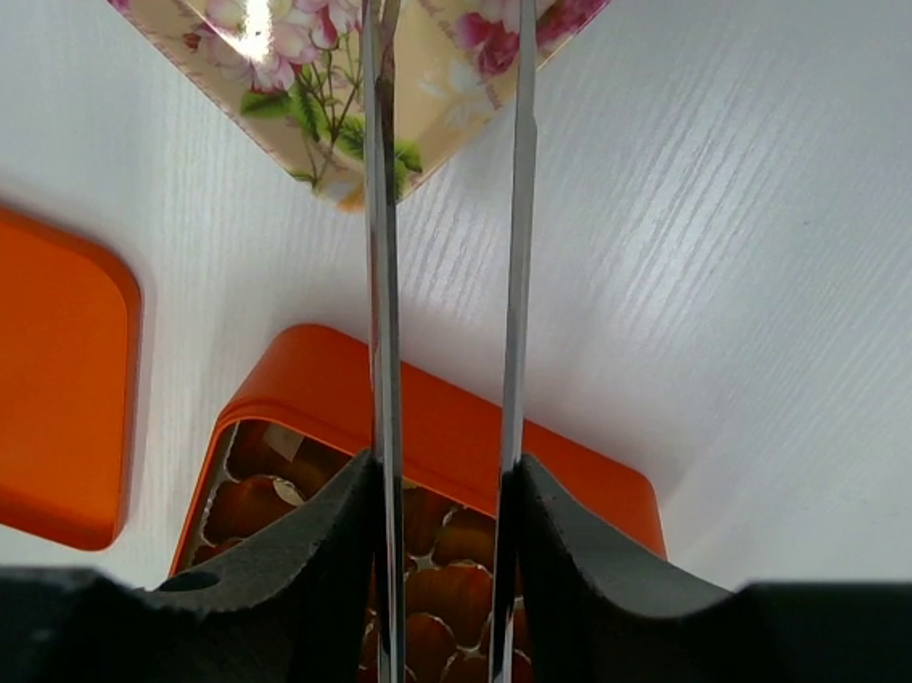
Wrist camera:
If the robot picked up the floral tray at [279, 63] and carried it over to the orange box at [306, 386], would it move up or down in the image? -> Down
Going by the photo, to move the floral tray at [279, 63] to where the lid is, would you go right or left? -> Left
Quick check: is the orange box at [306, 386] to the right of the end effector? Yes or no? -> No
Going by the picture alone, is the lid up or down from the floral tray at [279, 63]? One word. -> Down
